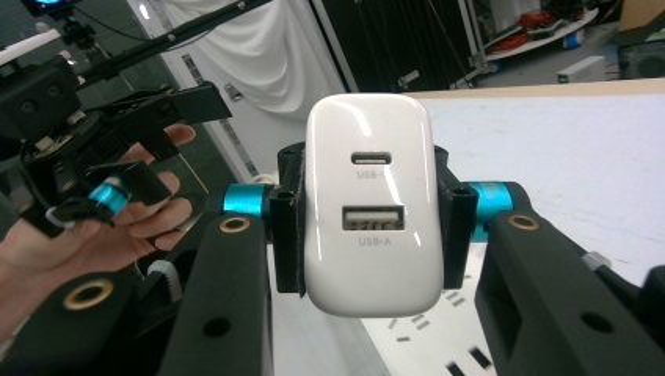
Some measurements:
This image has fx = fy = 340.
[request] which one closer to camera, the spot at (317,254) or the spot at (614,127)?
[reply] the spot at (317,254)
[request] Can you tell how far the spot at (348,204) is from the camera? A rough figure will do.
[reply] about 4 inches
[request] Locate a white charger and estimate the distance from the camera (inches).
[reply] (370,207), 4 inches
